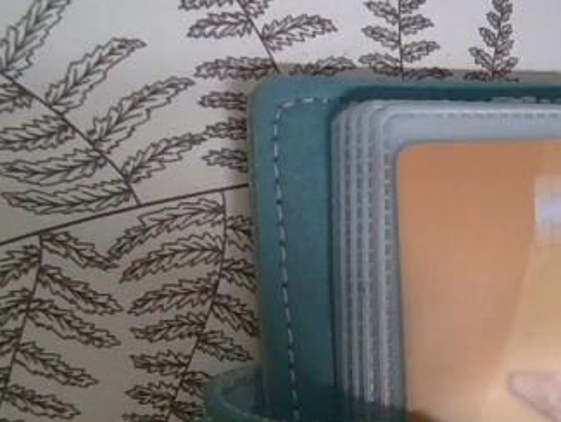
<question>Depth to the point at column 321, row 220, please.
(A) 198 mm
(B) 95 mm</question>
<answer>B</answer>
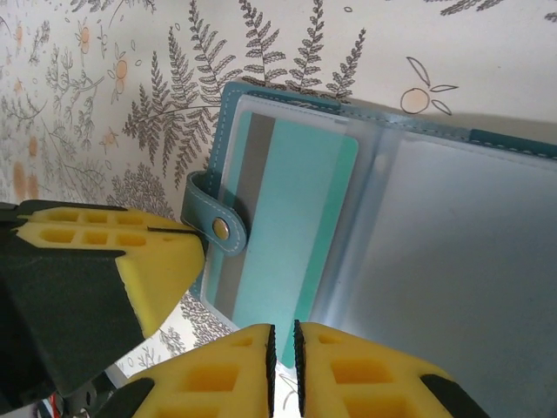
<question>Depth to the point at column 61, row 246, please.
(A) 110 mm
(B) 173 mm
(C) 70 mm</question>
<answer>A</answer>
